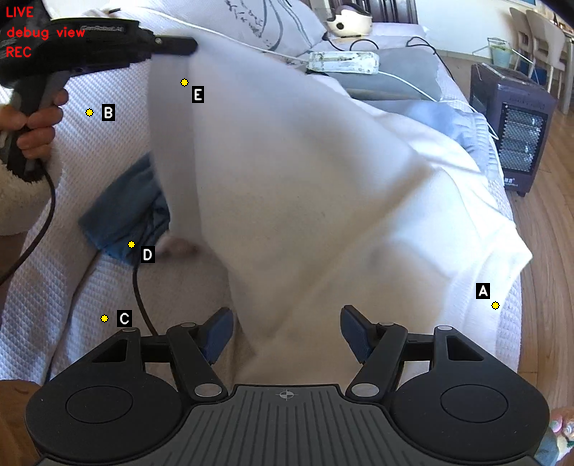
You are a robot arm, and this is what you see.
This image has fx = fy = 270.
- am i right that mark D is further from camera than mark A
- yes
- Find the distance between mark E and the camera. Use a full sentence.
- The photo places mark E at a depth of 0.190 meters.
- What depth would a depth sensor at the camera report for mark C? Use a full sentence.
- In this image, the depth of mark C is roughly 0.307 meters.
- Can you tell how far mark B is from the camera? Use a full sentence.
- The z-distance from the camera to mark B is 0.345 meters.
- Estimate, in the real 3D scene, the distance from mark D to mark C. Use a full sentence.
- Mark D and mark C sit about 0.118 meters from each other.
